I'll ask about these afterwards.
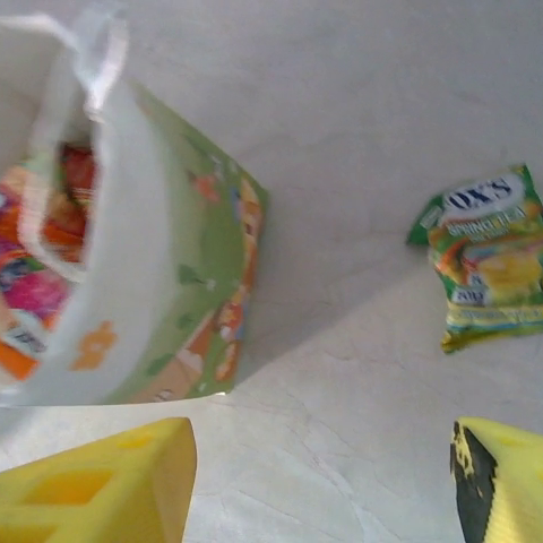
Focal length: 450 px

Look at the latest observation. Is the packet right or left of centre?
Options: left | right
right
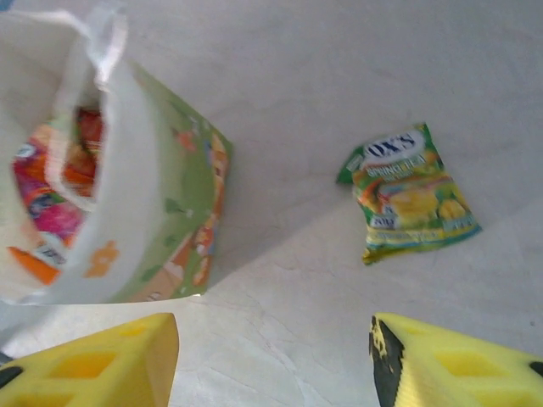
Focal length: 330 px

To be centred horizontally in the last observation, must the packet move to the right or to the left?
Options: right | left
left
